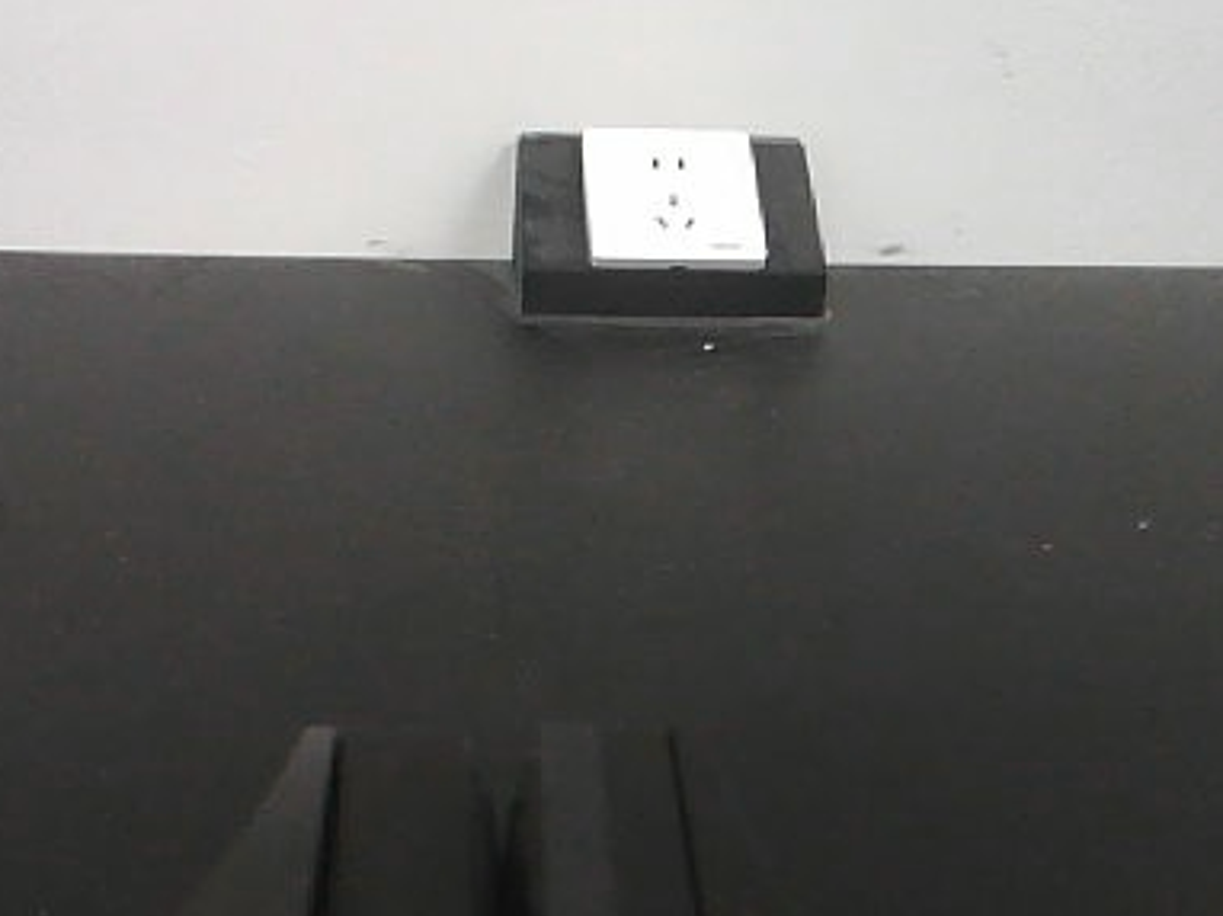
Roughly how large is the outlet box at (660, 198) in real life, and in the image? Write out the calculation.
Physical size ≈ 8.3 cm
Edges: (587, 198), (757, 198)
Size in the image = 757 - 587 = 170 px
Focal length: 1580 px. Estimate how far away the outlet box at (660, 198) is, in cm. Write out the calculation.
Depth = focal length · physical size / size in the image = 1580 · 8.3 / 170 = 77.1 cm
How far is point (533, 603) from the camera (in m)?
0.50
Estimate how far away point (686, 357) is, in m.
0.71
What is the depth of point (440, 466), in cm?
59.4
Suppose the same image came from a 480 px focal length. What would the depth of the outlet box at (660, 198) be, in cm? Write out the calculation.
Depth = focal length · physical size / size in the image = 480 · 8.3 / 170 = 23.4 cm
